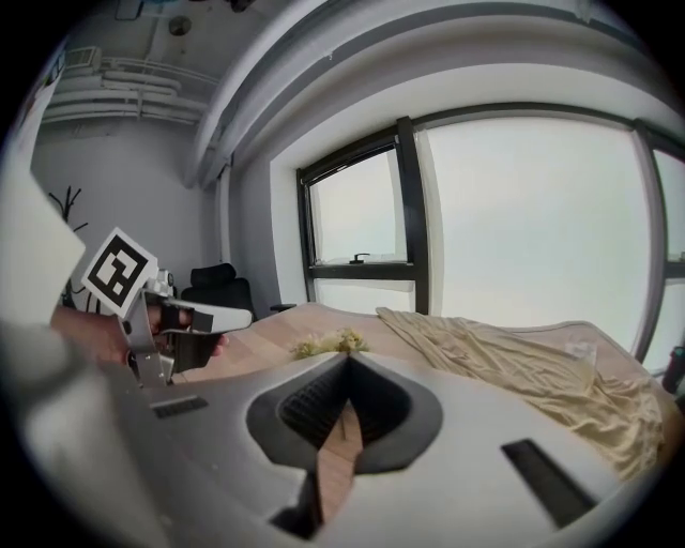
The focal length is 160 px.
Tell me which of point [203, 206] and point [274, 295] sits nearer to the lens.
That's point [274, 295].
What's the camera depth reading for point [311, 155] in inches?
Depth: 42.5 in.
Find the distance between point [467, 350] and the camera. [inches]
About 13.6 in from the camera.
